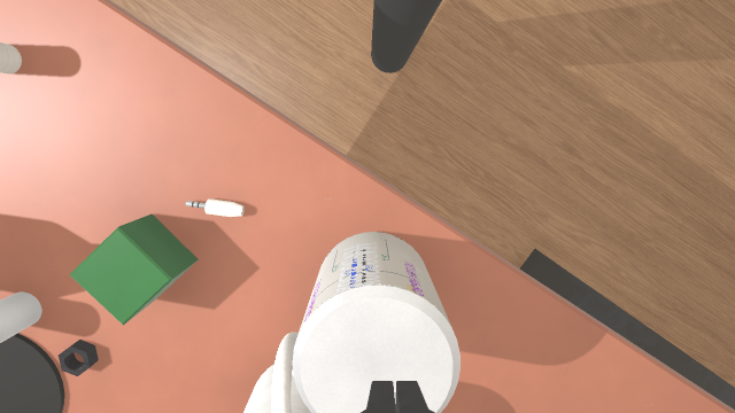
how far should the hand go to the side and up or down to be in front of the plug at x=218, y=208
(Unit: centimetres) No need to be exact.
10 to the left, 5 up

Does the ray from the fingers go within 3 cm of the can at x=373, y=328?
Yes.

Would you say the nut at x=72, y=363 is left or right of the gripper?
left

vertical distance from gripper axis to the cube at x=133, y=267 (end-effector frame)? (Unit: centimetres) No need to be exact.
2 up

Report fingertip-to-spot at x=78, y=219 range. (Unit: centimetres) No need to be exact. Number only.
25

